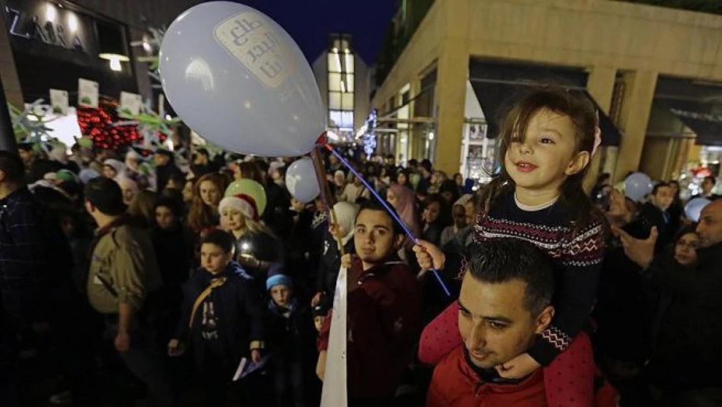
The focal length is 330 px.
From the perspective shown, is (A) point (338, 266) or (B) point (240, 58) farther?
(A) point (338, 266)

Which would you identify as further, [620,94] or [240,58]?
[620,94]

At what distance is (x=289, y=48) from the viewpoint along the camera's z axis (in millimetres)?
1731

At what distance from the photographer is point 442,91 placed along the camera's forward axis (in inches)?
334

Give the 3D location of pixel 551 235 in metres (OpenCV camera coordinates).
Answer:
(0.71, 0.12, 1.24)

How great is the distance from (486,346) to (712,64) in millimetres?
13530

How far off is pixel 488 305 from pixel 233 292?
1.86 m

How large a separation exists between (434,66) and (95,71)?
314 inches

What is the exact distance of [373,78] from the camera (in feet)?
103

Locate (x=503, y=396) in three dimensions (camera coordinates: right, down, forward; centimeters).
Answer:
(47, 63, 108)

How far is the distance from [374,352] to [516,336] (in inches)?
36.3

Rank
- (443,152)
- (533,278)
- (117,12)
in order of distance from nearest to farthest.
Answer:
(533,278), (117,12), (443,152)

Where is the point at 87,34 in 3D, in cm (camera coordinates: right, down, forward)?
(-268, -166, 323)

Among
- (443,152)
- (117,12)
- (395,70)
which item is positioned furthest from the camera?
(395,70)

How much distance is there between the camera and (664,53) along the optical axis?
898 cm

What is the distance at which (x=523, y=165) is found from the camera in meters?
1.25

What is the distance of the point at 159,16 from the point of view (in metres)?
3.83

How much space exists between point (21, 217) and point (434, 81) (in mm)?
9690

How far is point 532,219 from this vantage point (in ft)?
4.25

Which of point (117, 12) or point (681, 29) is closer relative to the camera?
point (117, 12)

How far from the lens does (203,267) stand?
2354 mm

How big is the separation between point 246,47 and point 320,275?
6.78 ft

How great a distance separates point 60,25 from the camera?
2896 mm
